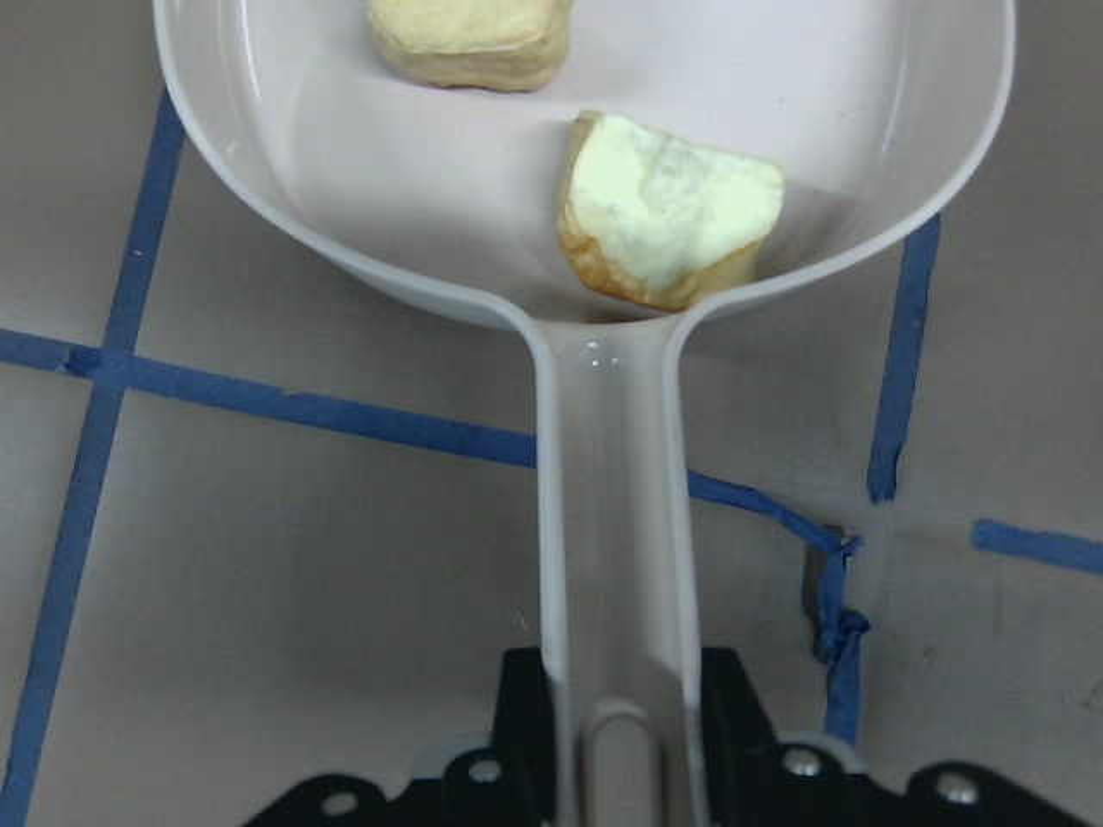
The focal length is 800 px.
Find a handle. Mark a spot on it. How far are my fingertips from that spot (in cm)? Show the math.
Where the fingertips would meet: at (618, 703), depth ≈ 16.0 cm
Handle: at (617, 590), depth ≈ 15.0 cm
Forward = object depth − fingertip depth = 15.0 − 16.0 = -1.0 cm
Right of the fingertips ≈ -0.1 cm
Down from the fingertips ≈ -2.5 cm
Distance = √(forward² + right² + down²) = √((-1.0)² + (-0.1)² + (-2.5)²) = 2.7 cm
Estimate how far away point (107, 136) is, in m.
0.25
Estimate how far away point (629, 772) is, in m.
0.13
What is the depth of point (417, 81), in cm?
22.4
